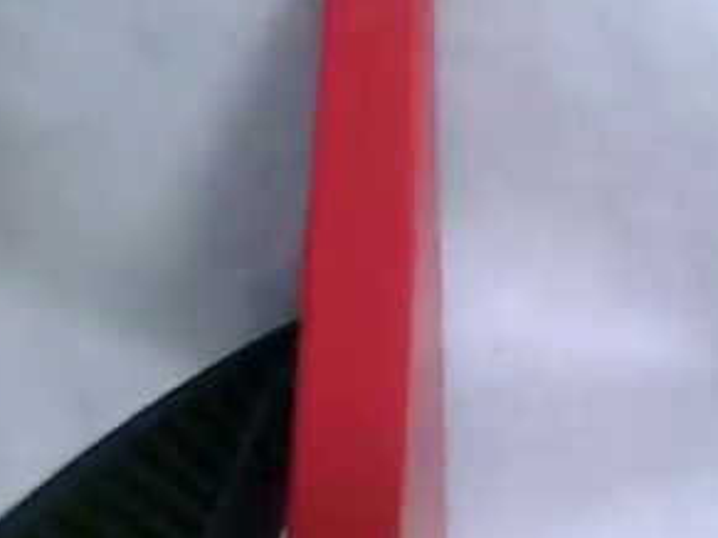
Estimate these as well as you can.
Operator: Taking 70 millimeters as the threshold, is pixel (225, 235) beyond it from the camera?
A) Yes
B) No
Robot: A)
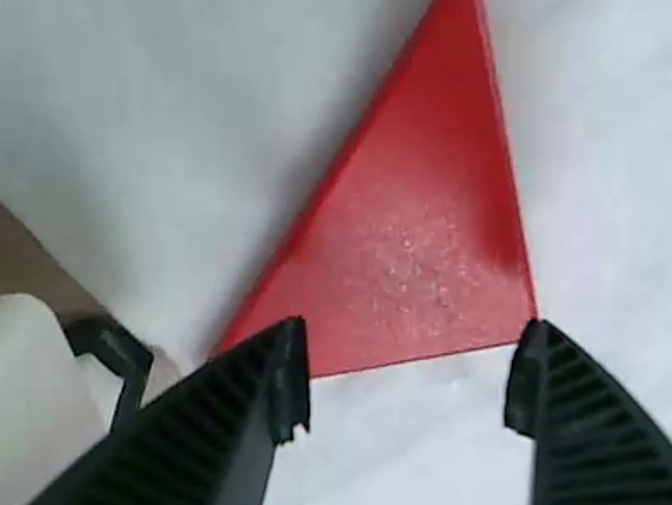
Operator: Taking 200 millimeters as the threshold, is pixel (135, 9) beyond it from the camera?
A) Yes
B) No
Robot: B)
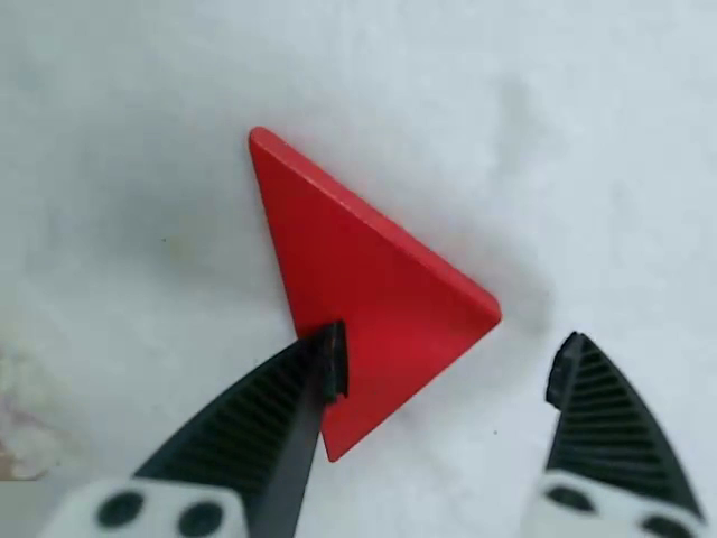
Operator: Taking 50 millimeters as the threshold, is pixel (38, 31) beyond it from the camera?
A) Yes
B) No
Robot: A)
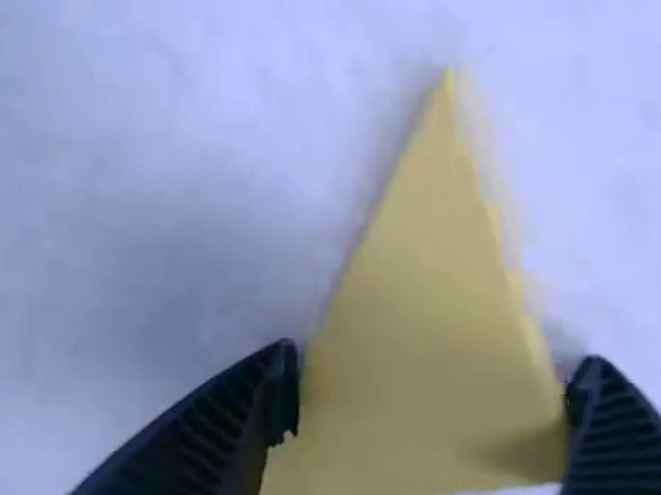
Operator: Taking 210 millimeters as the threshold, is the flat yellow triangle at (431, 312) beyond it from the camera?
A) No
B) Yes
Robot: A)
